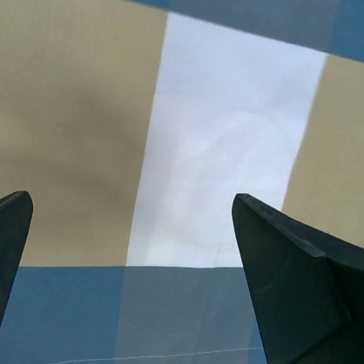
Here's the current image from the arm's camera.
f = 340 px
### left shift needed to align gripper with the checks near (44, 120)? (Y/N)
Y

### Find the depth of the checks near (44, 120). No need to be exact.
~0.23 m

